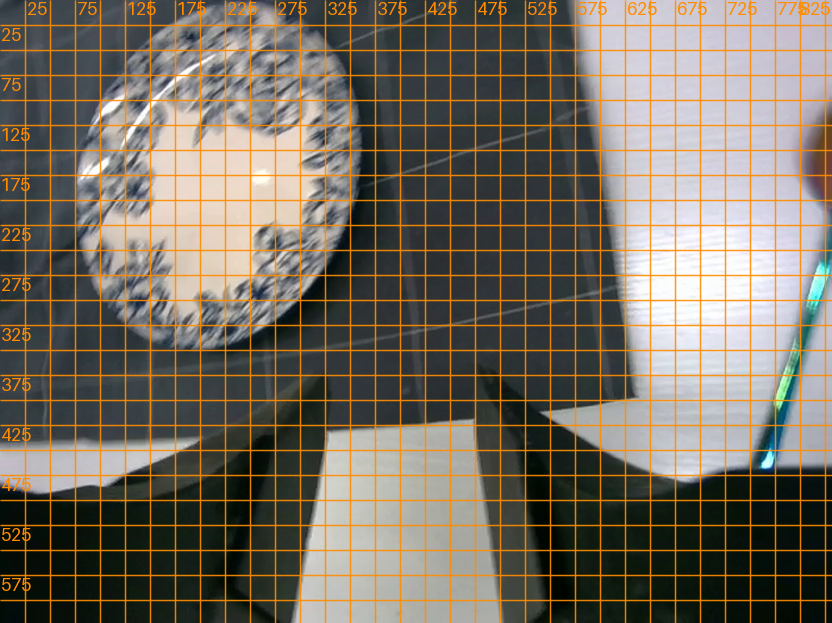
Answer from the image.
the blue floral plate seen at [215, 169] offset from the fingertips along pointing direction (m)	0.205
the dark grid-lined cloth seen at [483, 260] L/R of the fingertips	right
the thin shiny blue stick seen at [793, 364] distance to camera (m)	0.226
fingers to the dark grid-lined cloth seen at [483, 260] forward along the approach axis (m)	0.116
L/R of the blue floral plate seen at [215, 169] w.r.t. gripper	left
